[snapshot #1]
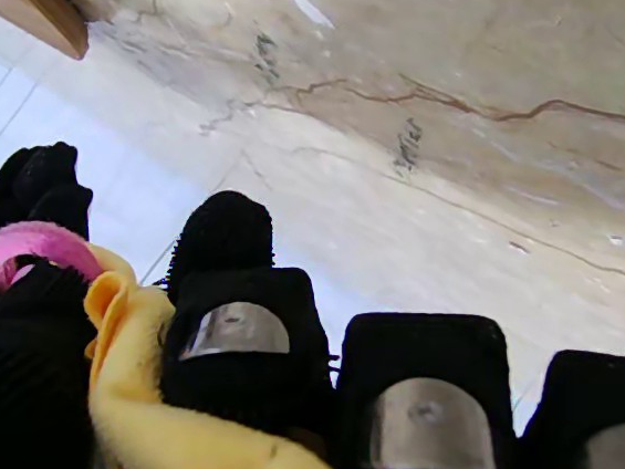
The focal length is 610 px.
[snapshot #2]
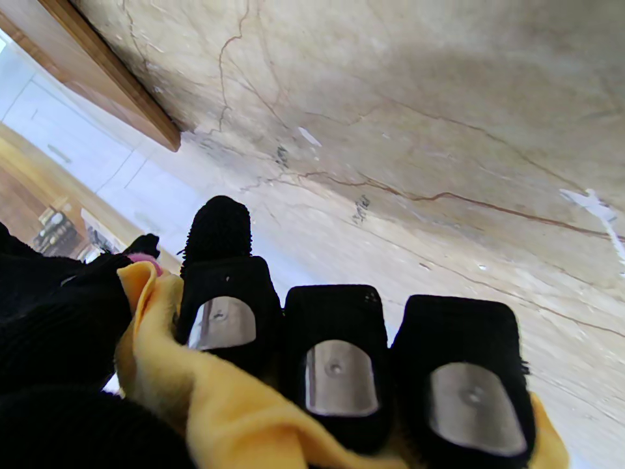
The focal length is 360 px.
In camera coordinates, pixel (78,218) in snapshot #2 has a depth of 0.693 meters.
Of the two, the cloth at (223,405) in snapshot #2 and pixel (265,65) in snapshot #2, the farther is pixel (265,65) in snapshot #2.
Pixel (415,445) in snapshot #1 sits 0.066 meters from the camera.
